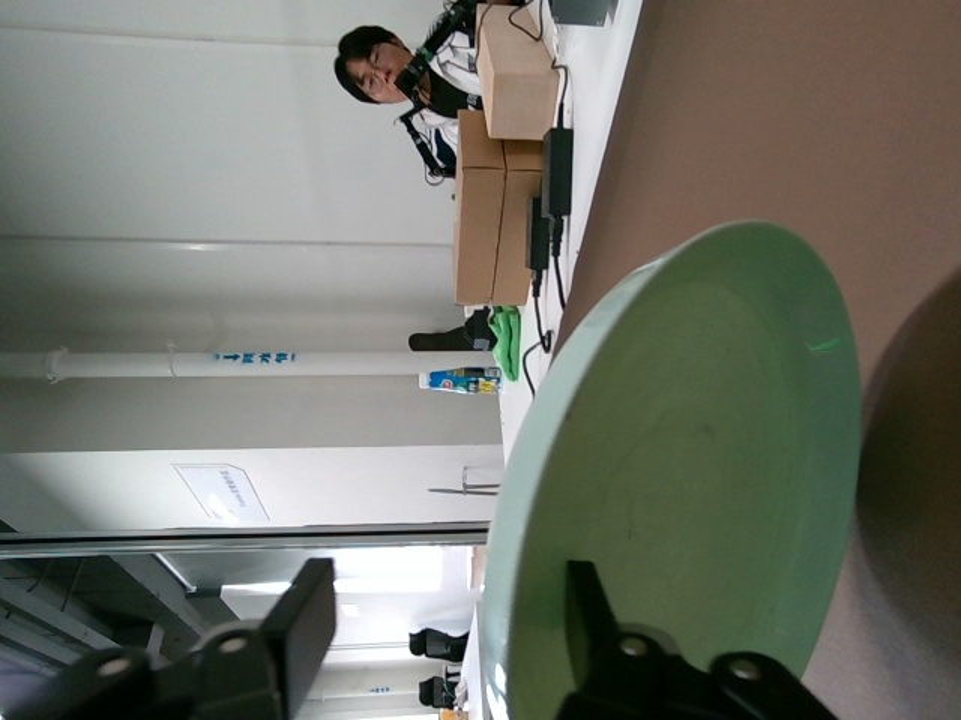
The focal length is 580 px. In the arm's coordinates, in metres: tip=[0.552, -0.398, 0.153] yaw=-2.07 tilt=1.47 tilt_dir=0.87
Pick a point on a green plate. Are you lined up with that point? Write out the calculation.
Green plate: at (685, 453)
Going straight down, the gripper lands at: (619, 578)
Error right in the image ≈ -0.008 m (measured parallel to the ground, though from here the point appears right of the landing spot)
Error up in the image ≈ 0.036 m
Image right, in the arm's axes = (cos(yaw), sin(yaw)) = (cos(-2.07), sin(-2.07)) = (-0.479, -0.878)
Image up, in the arm's axes = (-sin(yaw), cos(yaw)) = (0.878, -0.479)
Move = error right * image right + error up * image up = -0.008 * (-0.479, -0.878) + 0.036 * (0.878, -0.479) = (0.035, -0.010) m
Goal = tip + move = (0.552, -0.398) + (0.035, -0.010) = (0.587, -0.408) m
Length of the move = sqrt(0.035^2 + (-0.010)^2) = 0.036 m
Lined up (within 0.02 m)? 0.036 >= 0.02, so no
